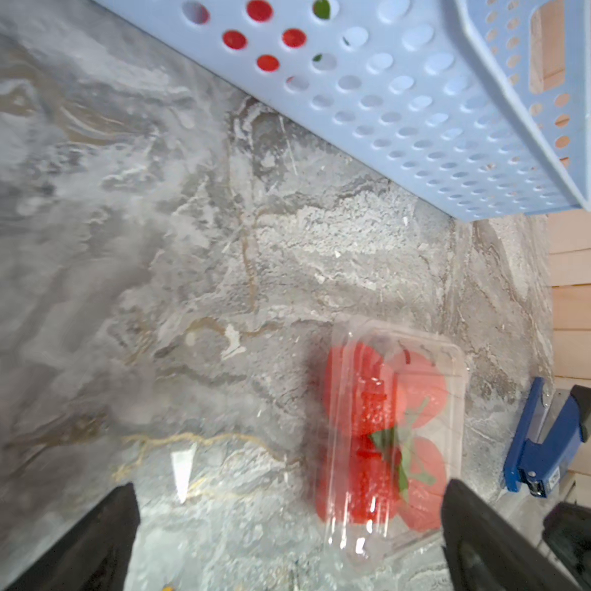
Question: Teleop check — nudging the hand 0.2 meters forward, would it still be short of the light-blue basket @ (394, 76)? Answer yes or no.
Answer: No.

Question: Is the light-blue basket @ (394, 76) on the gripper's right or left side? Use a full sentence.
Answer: The lateral correction needed for the light-blue basket @ (394, 76) is to the right.

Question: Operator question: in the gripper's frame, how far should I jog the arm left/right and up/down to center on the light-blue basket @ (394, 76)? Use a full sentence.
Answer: The alignment correction needed for the light-blue basket @ (394, 76) in the gripper frame is 0.040 meters right and 0.103 meters up.

